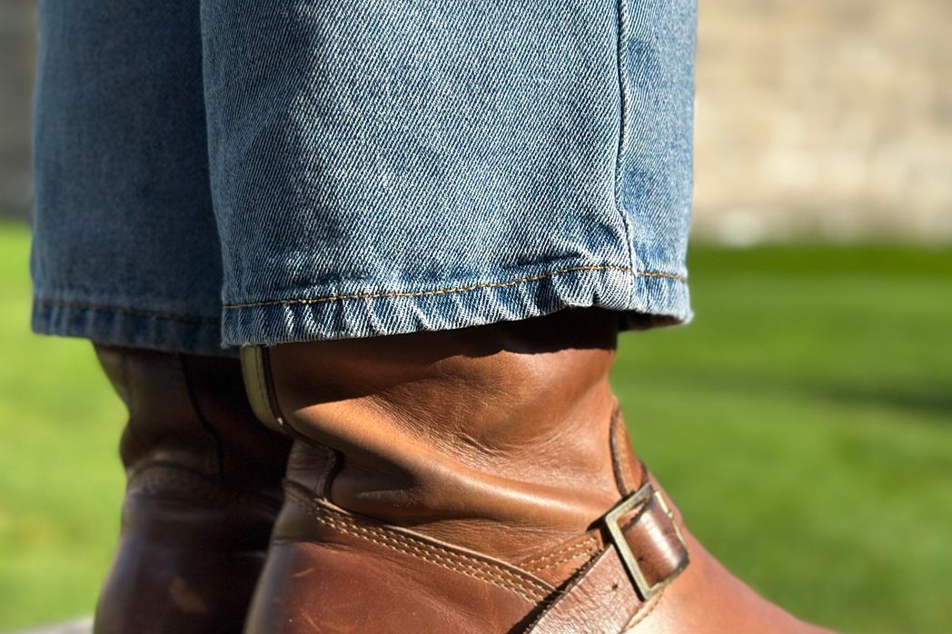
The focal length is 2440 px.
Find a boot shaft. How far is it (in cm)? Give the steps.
Pixel: (458, 428)
Opposite edges: (252, 402), (629, 449)
Apparent size = √((629 - 252)² + (449 - 402)²) = 380 px
True size ≈ 14.7 cm
Depth = focal length · true size / apparent size = 2440 · 14.7 / 380 = 94.4 cm
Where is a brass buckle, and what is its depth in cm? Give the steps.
Pixel: (624, 544)
Opposite edges: (639, 486), (643, 599)
Apparent size = √((643 - 639)² + (599 - 486)²) = 113 px
True size ≈ 4.5 cm
Depth = focal length · true size / apparent size = 2440 · 4.5 / 113 = 97.2 cm
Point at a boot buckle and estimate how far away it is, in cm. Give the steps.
Pixel: (625, 548)
Opposite edges: (636, 492), (658, 589)
Apparent size = √((658 - 636)² + (589 - 492)²) = 99 px
True size ≈ 4.0 cm
Depth = focal length · true size / apparent size = 2440 · 4.0 / 99 = 98.6 cm
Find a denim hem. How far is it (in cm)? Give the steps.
Pixel: (458, 303)
Opposite edges: (223, 325), (685, 286)
Apparent size = √((685 - 223)² + (325 - 286)²) = 464 px
True size ≈ 17.1 cm
Depth = focal length · true size / apparent size = 2440 · 17.1 / 464 = 89.9 cm
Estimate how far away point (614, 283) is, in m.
0.900
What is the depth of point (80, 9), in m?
1.043
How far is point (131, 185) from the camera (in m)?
1.037
